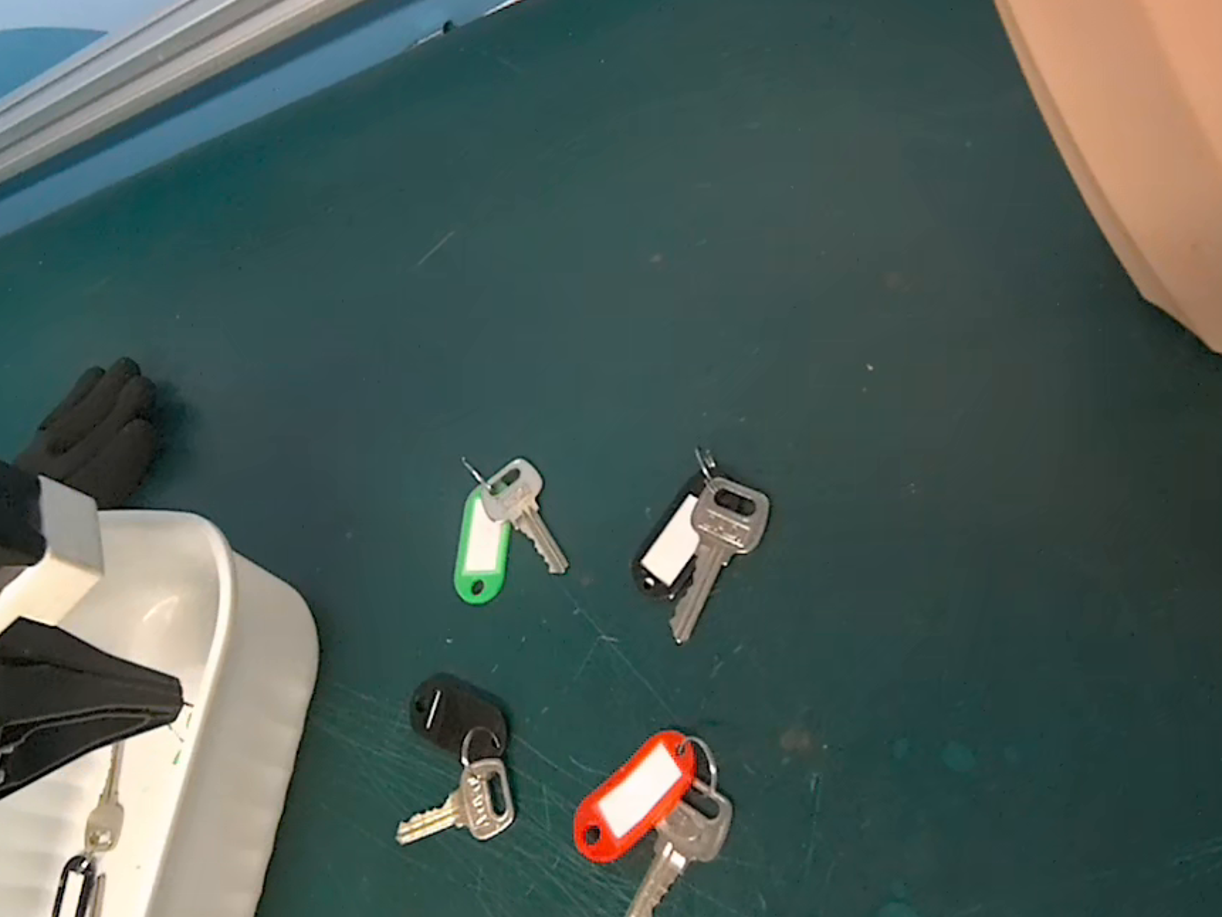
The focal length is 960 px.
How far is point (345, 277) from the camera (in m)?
0.498
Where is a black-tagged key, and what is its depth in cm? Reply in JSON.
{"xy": [459, 716], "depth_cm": 36.5}
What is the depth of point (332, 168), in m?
0.538
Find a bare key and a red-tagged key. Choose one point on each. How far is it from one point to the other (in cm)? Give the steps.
Bare key: at (734, 508), depth ≈ 32.7 cm
Red-tagged key: at (620, 811), depth ≈ 31.2 cm
Offset across the image ≈ 10.2 cm
Depth offset = 32.7 - 31.2 = 1.5 cm
Total distance = √(offset across the image² + depth offset²) = √(10.2² + 1.5²) = 10.3 cm
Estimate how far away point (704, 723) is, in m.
0.311
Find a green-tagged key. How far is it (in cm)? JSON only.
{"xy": [487, 538], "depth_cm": 38.4}
